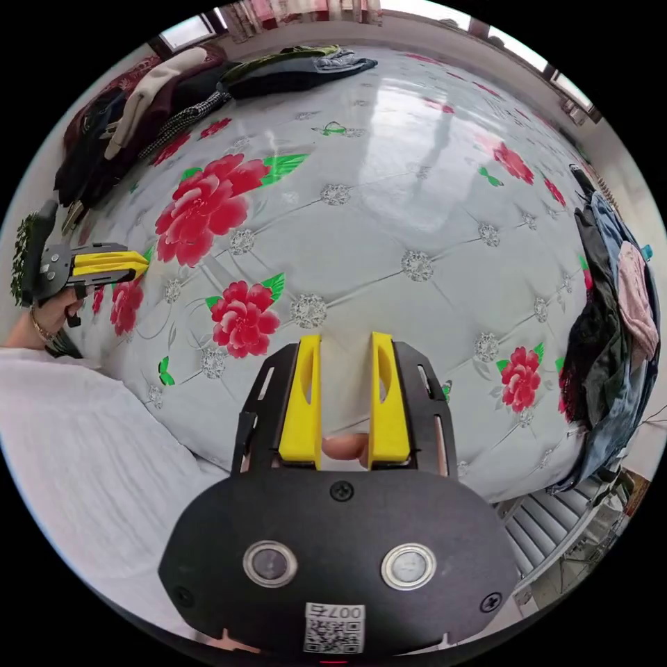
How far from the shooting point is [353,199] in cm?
17.9

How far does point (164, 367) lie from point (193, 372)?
54 millimetres

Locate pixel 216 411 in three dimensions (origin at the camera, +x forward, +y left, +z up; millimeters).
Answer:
(179, 128, -77)

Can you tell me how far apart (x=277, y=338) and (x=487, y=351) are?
0.691 ft

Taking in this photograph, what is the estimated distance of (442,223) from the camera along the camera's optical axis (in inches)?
6.78

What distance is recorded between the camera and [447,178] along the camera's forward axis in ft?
0.572

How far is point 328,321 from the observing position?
174mm

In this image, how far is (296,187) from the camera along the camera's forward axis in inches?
7.26

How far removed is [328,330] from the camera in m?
0.173

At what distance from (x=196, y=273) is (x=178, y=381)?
0.423 feet

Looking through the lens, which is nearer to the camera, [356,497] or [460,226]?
[356,497]

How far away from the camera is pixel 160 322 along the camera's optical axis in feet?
0.619

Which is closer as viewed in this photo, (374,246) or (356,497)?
(356,497)

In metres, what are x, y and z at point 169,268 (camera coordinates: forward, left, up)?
(0.194, 0.220, 0.095)

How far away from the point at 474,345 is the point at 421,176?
0.691ft

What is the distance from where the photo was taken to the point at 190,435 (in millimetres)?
181

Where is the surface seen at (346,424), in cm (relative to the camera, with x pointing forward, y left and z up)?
(17.0, -1.0, -7.7)

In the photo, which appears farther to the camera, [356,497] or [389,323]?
[389,323]

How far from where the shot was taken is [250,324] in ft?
0.588

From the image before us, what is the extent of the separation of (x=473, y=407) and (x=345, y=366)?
142 mm

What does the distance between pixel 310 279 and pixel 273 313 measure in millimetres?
47
